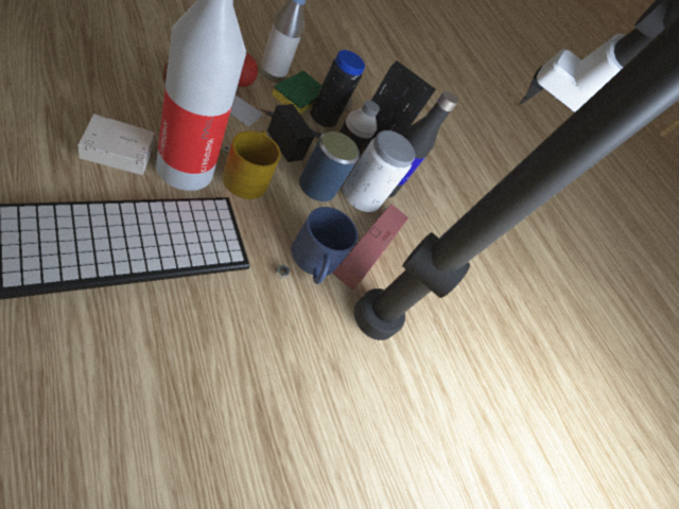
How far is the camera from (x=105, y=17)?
80.6 centimetres

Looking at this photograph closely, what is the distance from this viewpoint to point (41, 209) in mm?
543

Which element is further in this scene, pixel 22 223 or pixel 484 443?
pixel 484 443

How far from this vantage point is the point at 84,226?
21.86 inches

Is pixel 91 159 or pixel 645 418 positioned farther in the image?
pixel 645 418

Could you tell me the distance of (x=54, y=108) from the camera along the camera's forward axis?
65.2 centimetres

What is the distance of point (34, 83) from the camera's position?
2.170 ft

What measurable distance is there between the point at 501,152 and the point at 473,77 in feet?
1.123

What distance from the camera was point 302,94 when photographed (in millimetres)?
892

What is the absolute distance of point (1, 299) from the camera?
0.484 metres

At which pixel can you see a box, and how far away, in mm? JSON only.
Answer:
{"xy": [400, 99], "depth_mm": 813}

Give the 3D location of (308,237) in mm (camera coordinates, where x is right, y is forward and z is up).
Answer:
(-47, 636, 26)

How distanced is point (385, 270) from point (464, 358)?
20.1 cm

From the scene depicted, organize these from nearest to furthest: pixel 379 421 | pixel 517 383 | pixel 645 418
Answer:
1. pixel 379 421
2. pixel 517 383
3. pixel 645 418

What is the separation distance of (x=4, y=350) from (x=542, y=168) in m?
0.585

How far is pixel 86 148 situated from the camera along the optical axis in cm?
60.9

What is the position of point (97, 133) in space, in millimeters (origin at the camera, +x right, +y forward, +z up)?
(-358, 624, 179)

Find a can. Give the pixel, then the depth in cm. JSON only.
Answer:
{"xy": [328, 165], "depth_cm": 70.5}

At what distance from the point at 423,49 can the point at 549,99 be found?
21.50 inches

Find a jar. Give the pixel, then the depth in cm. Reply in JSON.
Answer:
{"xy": [379, 171], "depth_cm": 72.6}
